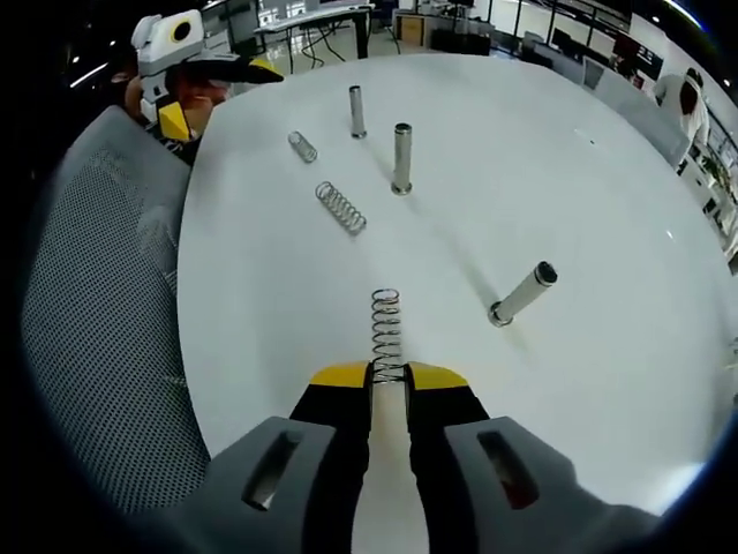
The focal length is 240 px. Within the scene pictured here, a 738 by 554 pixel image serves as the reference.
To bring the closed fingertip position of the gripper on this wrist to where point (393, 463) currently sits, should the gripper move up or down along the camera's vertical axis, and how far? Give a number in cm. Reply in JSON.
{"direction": "down", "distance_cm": 3.7}

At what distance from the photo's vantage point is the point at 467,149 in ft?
0.809

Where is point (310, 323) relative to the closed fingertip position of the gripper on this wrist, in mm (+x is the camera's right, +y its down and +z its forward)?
(-44, -29, 14)

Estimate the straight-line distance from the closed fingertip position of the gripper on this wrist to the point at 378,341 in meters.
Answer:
0.023

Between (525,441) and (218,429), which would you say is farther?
(218,429)

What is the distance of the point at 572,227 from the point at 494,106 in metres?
0.312

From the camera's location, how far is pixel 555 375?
11.3 centimetres

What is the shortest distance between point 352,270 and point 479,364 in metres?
0.098

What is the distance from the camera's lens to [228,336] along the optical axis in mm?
133

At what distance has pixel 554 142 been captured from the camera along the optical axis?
0.956ft

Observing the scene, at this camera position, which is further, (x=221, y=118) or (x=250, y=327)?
(x=221, y=118)

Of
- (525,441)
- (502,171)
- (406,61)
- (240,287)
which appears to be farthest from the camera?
(406,61)

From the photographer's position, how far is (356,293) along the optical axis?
15.0cm

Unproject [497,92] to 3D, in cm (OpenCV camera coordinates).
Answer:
(26.6, -38.9, 39.0)

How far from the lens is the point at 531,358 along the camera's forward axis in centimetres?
12.2

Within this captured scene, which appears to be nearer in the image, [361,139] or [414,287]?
[414,287]

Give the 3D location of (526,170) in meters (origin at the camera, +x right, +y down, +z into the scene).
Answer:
(0.172, -0.114, 0.230)

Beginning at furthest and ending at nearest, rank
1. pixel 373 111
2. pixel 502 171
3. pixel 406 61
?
pixel 406 61 → pixel 373 111 → pixel 502 171

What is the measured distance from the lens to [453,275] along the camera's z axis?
15.5 cm

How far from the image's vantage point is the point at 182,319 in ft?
0.452

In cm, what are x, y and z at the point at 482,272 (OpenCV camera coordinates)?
(7.1, 0.3, 15.6)

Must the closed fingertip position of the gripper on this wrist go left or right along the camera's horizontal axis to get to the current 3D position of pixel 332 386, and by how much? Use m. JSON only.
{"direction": "left", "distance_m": 0.022}

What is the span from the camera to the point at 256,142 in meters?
0.273

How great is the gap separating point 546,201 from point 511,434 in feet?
0.761

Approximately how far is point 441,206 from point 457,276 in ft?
0.221

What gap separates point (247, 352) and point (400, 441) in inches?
3.99

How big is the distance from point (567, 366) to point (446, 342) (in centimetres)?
9.0
